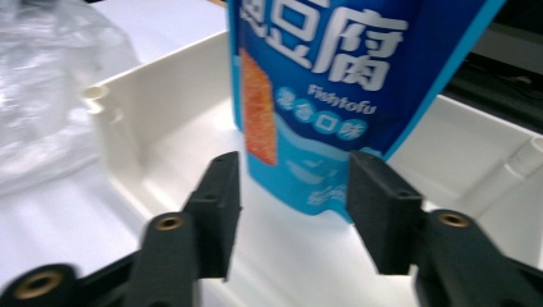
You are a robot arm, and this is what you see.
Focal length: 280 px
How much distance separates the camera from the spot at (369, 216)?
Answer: 8.4 centimeters.
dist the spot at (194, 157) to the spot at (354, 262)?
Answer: 17.1 centimeters.
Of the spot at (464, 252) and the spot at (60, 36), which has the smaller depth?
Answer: The spot at (464, 252).
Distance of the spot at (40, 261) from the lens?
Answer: 19.9 centimeters.
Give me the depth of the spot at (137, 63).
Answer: 28.4 centimeters.
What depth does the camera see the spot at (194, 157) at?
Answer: 27.2 centimeters.
